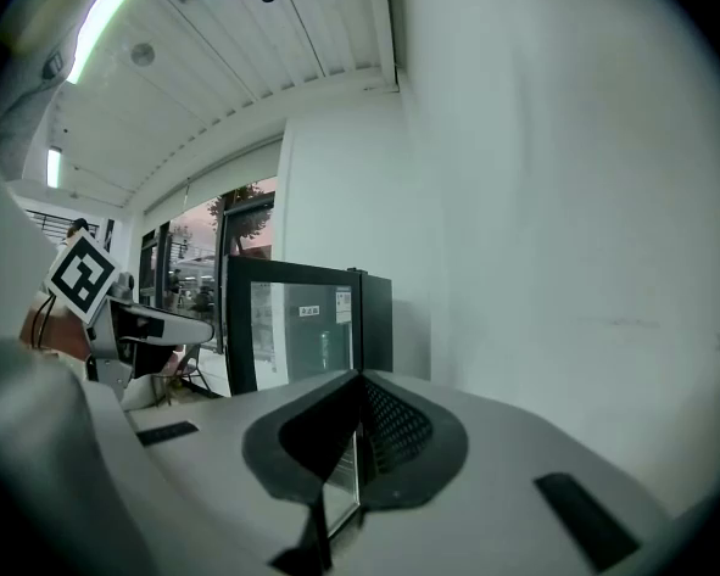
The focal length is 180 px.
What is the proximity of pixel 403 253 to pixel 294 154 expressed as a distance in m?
1.121

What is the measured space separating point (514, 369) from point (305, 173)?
1467 mm

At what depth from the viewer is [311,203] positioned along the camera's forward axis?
3.648ft

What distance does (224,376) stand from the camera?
1.234 meters

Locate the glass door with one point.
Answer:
[296,329]

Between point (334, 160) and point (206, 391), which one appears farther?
point (206, 391)

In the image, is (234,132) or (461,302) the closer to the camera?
(461,302)

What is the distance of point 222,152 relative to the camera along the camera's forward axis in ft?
4.849

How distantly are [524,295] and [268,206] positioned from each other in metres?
1.867

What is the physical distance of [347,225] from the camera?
1053 mm

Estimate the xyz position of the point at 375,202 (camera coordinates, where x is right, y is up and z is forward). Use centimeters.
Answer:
(9.2, 50.2, 101.7)

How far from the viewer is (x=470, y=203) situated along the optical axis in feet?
1.570

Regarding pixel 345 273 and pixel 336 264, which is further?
pixel 336 264

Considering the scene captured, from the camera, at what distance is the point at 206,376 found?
1250mm

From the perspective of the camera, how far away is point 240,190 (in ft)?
5.109

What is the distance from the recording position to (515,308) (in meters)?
0.318

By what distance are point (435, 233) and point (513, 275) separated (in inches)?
22.58

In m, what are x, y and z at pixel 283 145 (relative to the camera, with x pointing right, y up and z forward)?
(-0.622, 1.135, 1.185)
